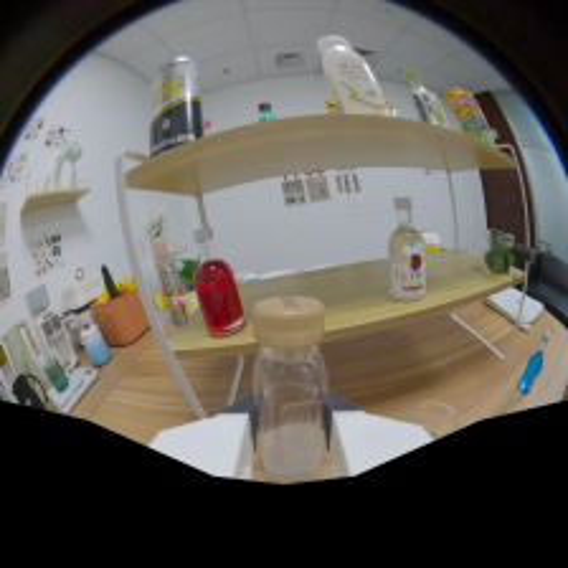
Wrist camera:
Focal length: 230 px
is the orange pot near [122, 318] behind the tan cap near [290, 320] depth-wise yes
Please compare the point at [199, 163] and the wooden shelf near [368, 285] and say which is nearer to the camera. The point at [199, 163], by the look of it.
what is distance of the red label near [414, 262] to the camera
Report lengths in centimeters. Looks like 17.4 cm.
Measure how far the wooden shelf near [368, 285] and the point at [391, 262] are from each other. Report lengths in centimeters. Best guess: 6.6 cm.
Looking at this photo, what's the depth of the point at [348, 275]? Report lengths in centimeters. 30.7 cm from the camera.
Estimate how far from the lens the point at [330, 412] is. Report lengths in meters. Roughly 0.096 m.
